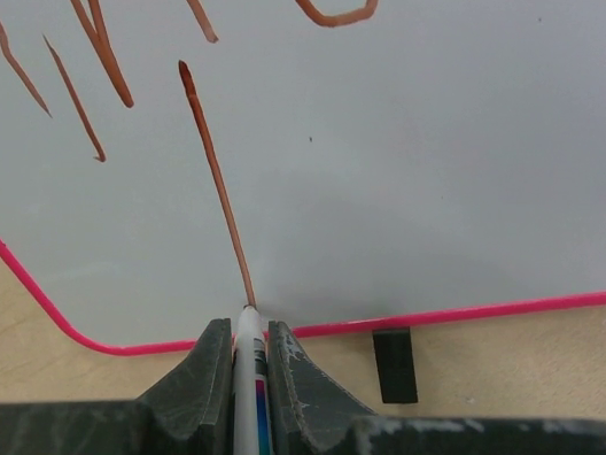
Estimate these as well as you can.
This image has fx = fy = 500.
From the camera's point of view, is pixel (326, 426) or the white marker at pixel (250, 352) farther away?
white marker at pixel (250, 352)
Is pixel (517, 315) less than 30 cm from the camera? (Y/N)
Y.
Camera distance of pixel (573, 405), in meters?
0.185
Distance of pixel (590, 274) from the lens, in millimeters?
184
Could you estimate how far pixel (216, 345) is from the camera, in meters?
0.115
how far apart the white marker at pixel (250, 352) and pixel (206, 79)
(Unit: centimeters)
7.9
